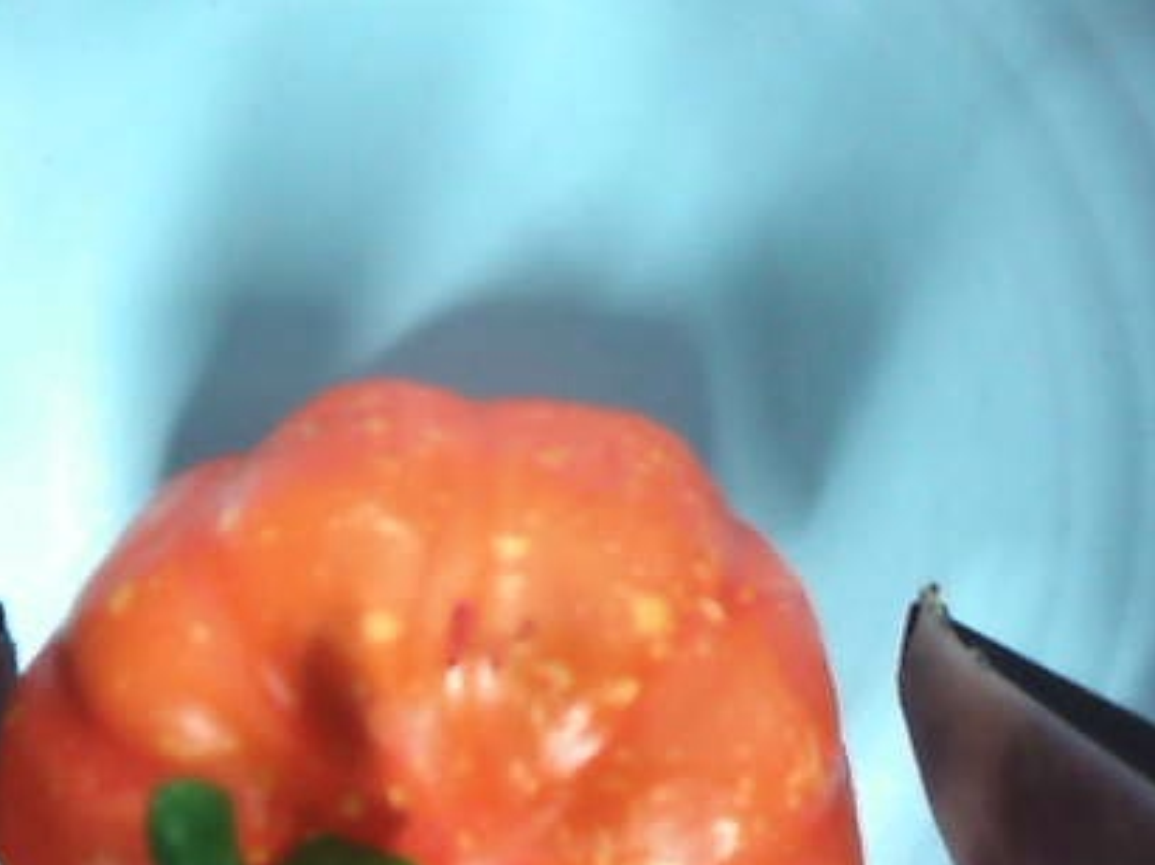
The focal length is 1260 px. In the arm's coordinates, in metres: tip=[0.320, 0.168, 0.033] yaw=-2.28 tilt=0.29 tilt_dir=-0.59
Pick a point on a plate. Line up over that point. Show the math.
Plate: at (844, 99)
Spot straight below the gripper: (462, 636)
Error right in the picture ≈ 0.043 m
Error up in the picture ≈ 0.059 m
Picture right, in the arm's axes = (cos(yaw), sin(yaw)) = (cos(-2.28), sin(-2.28)) = (-0.651, -0.759)
Picture up, in the arm's axes = (-sin(yaw), cos(yaw)) = (0.759, -0.651)
Move = error right * picture right + error up * picture up = 0.043 * (-0.651, -0.759) + 0.059 * (0.759, -0.651) = (0.017, -0.071) m
Target = tip + move = (0.320, 0.168) + (0.017, -0.071) = (0.337, 0.097) m
Length of the move = sqrt(0.017^2 + (-0.071)^2) = 0.073 m
Already lined up (within 0.02 m)? 0.073 >= 0.02, so no
